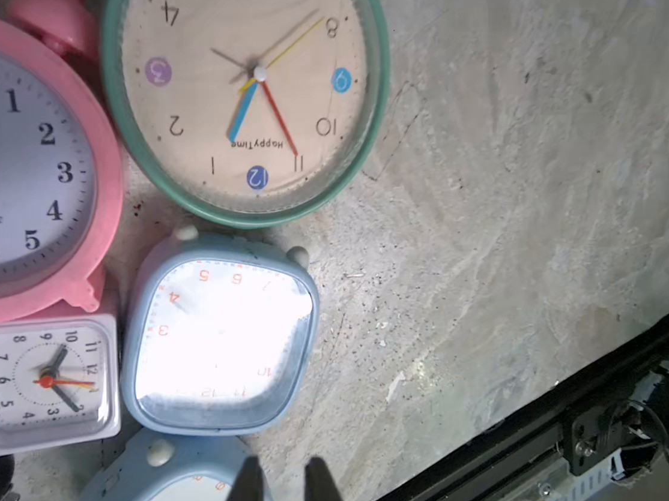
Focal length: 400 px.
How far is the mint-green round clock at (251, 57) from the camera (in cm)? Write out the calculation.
Physical span ≈ 12.7 cm
Edges: (102, 31), (387, 82)
Span in the image = sqrt((387 - 102)^2 + (82 - 31)^2) = 290 px
Depth = focal length * physical span / span in the image = 400 * 12.7 / 290 = 17.5 cm
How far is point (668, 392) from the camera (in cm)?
35.3
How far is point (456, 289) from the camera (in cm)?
28.3
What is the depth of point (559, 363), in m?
0.34
